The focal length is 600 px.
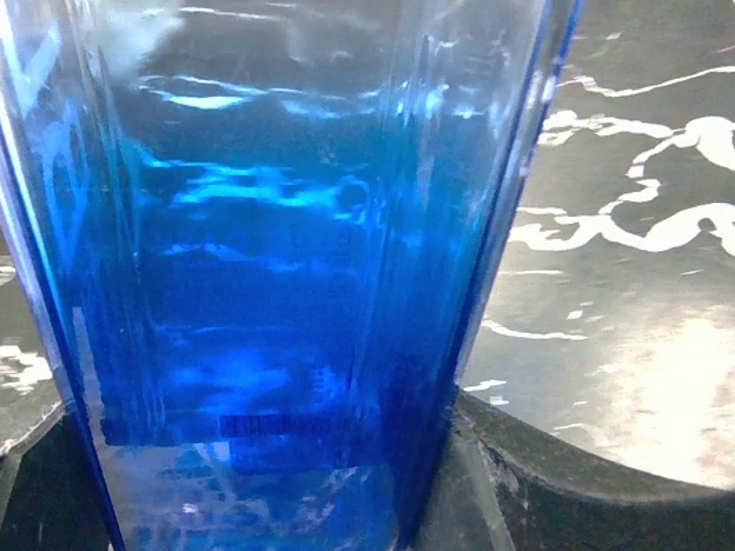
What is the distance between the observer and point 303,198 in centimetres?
7.7

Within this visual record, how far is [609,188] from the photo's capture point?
288 mm

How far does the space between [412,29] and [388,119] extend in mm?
10

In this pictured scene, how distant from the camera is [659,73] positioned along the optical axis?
0.298 metres

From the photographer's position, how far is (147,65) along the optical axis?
65 mm

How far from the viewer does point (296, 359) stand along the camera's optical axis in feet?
0.300

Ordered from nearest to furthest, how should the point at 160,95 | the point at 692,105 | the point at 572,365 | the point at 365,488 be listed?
the point at 365,488, the point at 160,95, the point at 572,365, the point at 692,105

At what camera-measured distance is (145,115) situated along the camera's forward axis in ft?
0.222

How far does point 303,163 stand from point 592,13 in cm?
28.8

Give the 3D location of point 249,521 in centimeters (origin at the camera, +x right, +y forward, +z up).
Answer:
(-2.2, 11.1, -4.7)

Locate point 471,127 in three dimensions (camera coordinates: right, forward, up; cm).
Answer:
(1.2, 7.7, 1.8)

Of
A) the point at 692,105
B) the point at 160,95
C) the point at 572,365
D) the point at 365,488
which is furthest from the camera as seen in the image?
the point at 692,105

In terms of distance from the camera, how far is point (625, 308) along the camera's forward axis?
272 mm

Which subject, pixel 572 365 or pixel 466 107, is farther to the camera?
pixel 572 365

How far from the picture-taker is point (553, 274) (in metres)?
0.281

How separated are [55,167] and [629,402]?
250 mm

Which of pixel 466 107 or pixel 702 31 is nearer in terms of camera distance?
pixel 466 107

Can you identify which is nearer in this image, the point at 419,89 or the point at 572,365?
the point at 419,89

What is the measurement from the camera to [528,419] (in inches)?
10.50

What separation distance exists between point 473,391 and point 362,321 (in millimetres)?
196

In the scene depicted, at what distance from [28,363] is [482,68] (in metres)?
0.333

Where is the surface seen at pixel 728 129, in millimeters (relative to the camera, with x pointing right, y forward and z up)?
(153, 286, 63)

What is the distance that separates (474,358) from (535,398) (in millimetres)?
30
